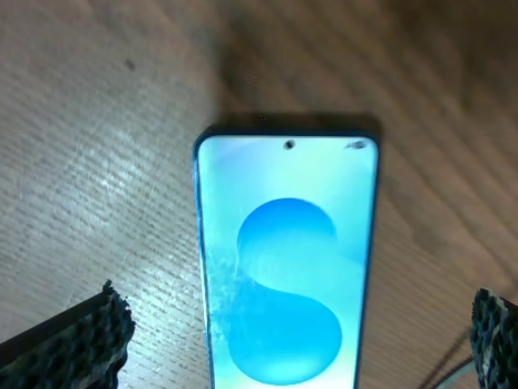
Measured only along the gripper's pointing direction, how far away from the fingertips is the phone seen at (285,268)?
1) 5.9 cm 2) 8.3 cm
1
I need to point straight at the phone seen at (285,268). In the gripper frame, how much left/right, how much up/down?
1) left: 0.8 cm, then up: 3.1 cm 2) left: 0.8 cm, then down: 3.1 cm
2
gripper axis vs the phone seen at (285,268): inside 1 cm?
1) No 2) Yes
1
